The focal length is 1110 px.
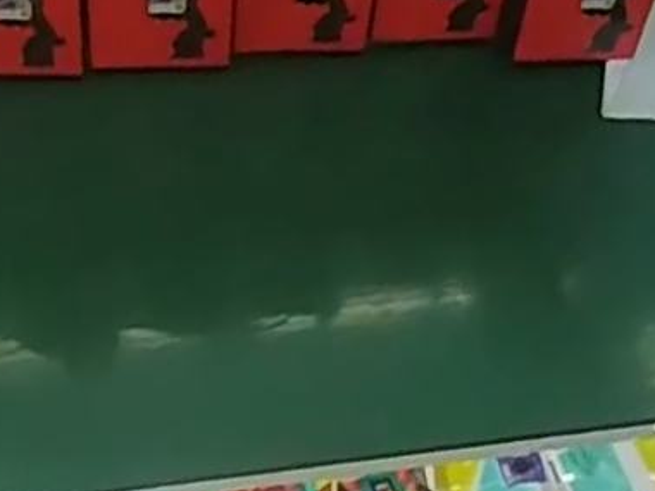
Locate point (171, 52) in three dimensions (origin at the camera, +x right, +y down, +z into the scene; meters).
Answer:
(-0.095, -0.118, 0.673)

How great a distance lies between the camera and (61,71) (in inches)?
26.16

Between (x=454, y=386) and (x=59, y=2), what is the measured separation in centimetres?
43.0

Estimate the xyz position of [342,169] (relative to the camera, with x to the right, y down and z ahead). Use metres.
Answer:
(0.011, -0.055, 0.803)

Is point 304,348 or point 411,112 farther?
point 304,348

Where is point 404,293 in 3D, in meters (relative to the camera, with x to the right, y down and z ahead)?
(0.058, 0.036, 0.849)

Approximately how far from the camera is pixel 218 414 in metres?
0.880

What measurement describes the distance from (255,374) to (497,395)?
188 millimetres

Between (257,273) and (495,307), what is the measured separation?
18.1 centimetres

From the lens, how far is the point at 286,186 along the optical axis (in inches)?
32.08

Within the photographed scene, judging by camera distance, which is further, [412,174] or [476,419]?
[476,419]

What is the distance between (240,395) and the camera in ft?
2.889

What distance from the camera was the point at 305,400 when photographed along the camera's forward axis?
2.909 feet

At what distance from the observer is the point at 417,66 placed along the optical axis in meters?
0.741

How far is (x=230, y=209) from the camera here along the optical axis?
824mm

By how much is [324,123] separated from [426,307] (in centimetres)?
16.9

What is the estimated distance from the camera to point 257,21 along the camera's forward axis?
2.214 feet

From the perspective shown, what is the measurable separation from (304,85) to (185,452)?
30.8 centimetres

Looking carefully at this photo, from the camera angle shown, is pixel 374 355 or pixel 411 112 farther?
pixel 374 355

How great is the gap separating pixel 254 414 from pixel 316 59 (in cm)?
29.7

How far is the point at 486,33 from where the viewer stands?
27.86 inches
